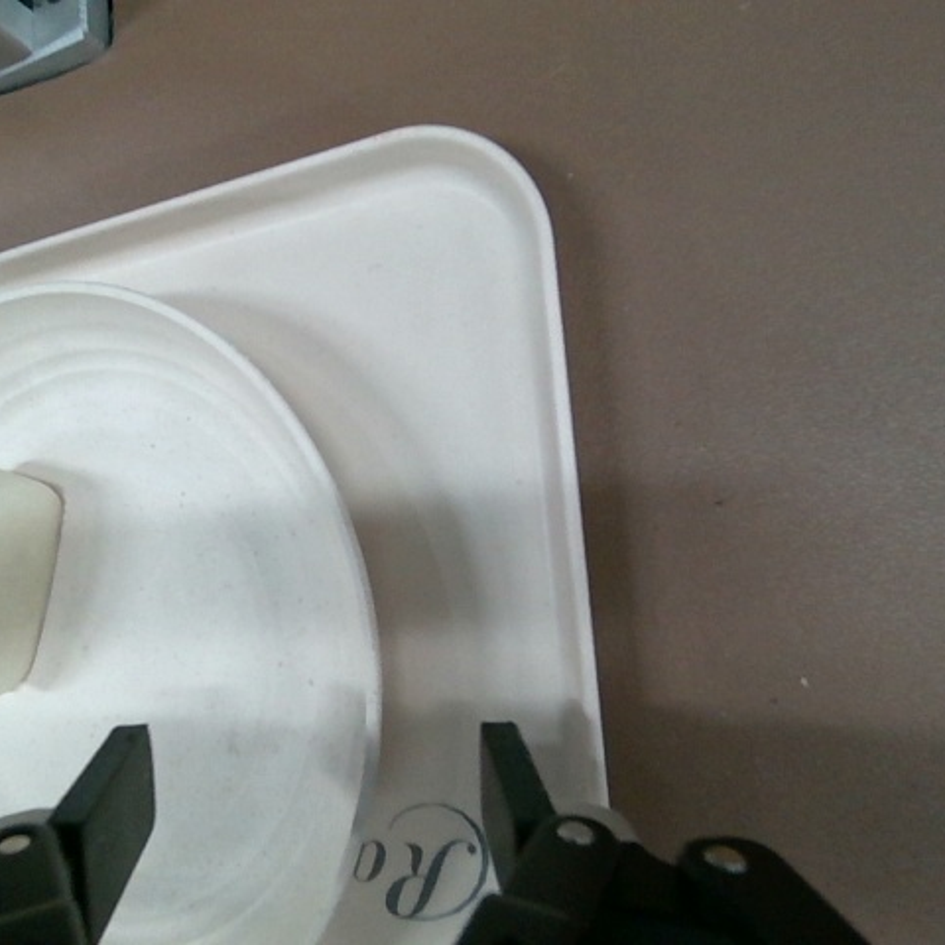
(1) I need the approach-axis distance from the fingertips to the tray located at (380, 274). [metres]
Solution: 0.037 metres
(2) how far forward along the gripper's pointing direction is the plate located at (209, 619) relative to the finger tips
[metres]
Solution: 0.042 metres
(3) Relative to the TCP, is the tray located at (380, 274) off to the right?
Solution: yes
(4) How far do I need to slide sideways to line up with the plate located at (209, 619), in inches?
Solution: 1.2 inches left
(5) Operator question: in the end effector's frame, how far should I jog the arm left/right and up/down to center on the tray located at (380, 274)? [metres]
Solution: 0.015 metres right, 0.106 metres up
